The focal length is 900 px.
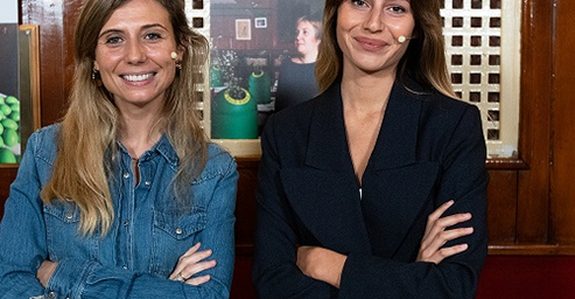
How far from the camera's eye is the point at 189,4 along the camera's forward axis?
8.20ft

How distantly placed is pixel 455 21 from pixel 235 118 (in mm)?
668

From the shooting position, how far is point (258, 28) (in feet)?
8.20

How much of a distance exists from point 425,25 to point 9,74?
1239mm

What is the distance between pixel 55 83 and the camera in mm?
2514

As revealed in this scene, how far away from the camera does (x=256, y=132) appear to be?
2.53 metres

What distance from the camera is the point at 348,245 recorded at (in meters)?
1.82

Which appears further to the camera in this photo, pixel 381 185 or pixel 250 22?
pixel 250 22

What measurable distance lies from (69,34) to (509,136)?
1.25 m

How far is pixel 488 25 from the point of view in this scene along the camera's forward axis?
249cm

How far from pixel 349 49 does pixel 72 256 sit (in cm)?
70

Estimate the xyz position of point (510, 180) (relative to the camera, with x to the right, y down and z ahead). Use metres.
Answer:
(0.62, 0.09, 2.53)

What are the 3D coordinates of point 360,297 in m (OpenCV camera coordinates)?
(0.14, 0.28, 1.70)

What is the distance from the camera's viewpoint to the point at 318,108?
6.39 feet

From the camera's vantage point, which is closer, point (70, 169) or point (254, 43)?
point (70, 169)

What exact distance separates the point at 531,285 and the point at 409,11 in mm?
981

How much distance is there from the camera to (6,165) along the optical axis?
2.54 metres

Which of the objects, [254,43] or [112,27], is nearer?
[112,27]

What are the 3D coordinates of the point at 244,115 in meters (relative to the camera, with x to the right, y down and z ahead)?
(-0.12, -0.10, 2.52)

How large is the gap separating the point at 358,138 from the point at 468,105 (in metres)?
0.24

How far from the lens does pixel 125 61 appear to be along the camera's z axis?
1824 millimetres
